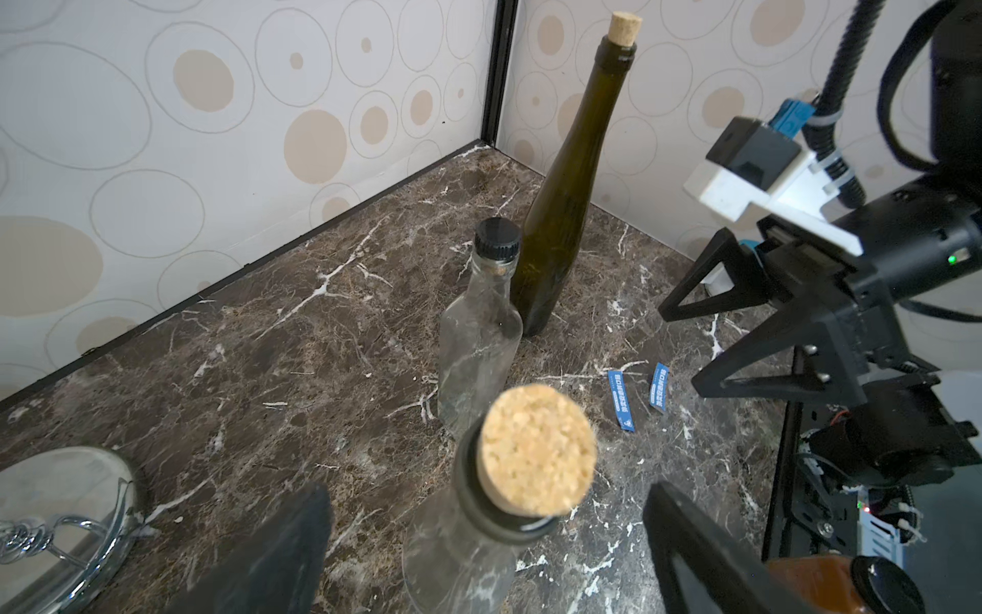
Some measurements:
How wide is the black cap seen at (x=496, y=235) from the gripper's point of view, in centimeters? 2.7 centimeters
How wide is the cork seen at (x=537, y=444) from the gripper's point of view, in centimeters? 2.2 centimeters
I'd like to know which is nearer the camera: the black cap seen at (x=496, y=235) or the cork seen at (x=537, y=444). the cork
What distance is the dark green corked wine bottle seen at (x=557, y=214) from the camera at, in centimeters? 35.0 centimeters
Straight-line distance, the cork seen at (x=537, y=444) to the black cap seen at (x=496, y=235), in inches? 6.0 inches
